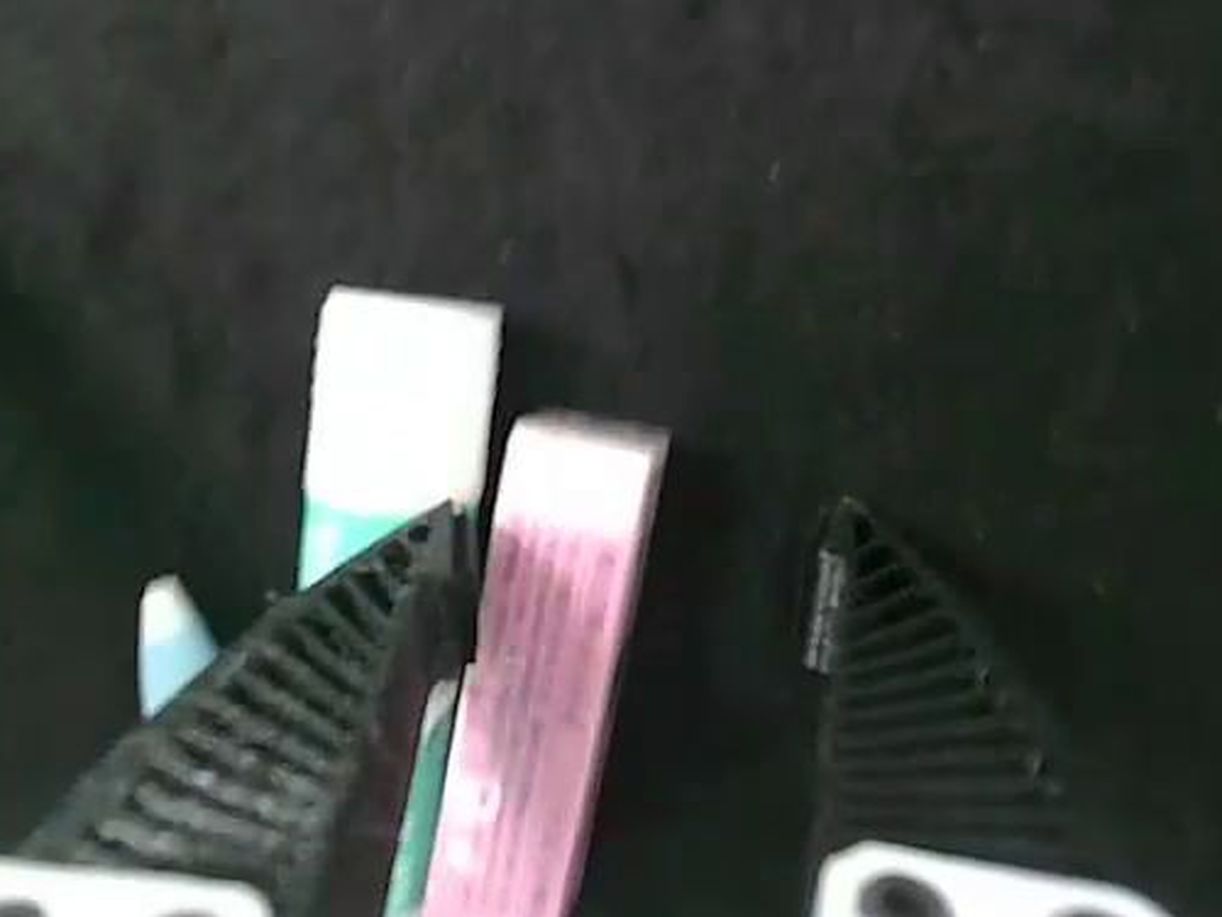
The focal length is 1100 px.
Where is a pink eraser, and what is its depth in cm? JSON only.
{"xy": [546, 732], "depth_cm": 12.6}
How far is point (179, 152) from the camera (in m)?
0.145
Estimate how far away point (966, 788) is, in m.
0.088
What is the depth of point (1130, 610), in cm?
12.3
